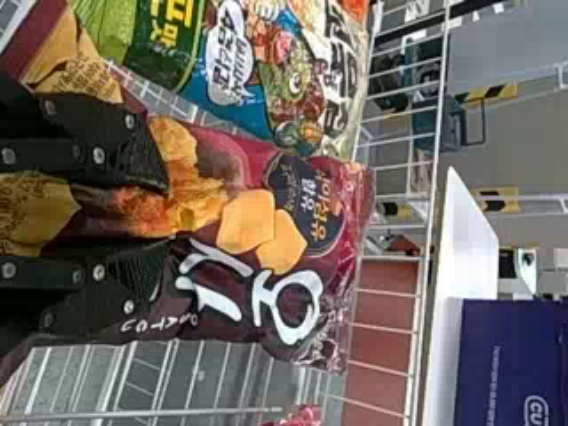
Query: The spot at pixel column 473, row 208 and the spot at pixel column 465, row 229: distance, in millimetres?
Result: 101 millimetres.
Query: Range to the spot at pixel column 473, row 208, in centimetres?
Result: 118.6 centimetres.
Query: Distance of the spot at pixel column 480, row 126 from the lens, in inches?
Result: 81.3 inches.
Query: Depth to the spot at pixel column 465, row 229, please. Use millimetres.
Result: 1127 millimetres.
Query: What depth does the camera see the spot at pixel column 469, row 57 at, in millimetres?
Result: 2257 millimetres.
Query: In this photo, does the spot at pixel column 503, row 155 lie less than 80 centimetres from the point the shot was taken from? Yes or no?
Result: No.
